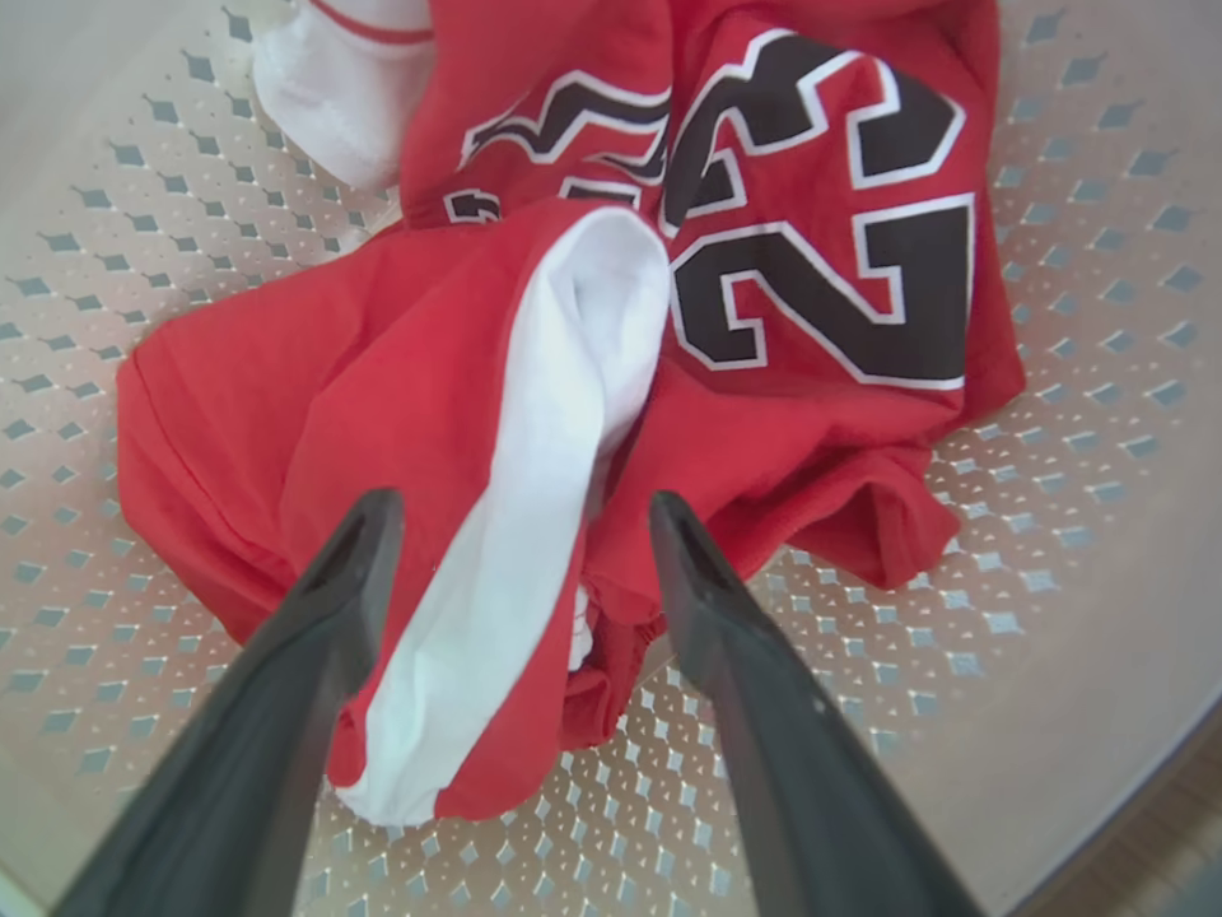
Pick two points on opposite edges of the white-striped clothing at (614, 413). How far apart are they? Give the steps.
Physical size ≈ 24.4 cm
Edge pixels: (117, 413), (993, 413)
Size in the image = 993 - 117 = 876 px
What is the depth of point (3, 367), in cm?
13.9
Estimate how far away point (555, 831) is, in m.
0.194
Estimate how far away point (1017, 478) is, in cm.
15.6
